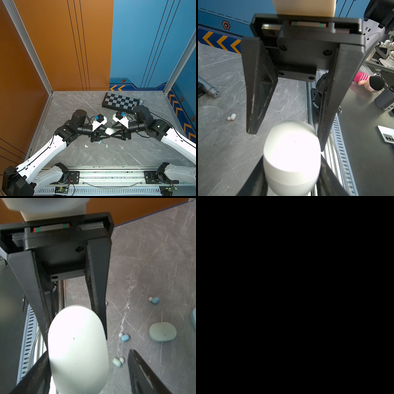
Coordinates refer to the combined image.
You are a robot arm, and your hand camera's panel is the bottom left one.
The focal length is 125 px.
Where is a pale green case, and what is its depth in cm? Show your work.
Pixel: (162, 332)
Opposite edges: (148, 334), (175, 329)
Size in pixels = √((175 − 148)² + (334 − 329)²) = 27 px
Actual size ≈ 6.3 cm
Distance from the camera = focal length × actual size / size in pixels = 125 × 6.3 / 27 = 29.2 cm
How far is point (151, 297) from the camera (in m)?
0.371
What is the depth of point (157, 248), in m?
0.481
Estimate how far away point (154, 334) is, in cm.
30.4
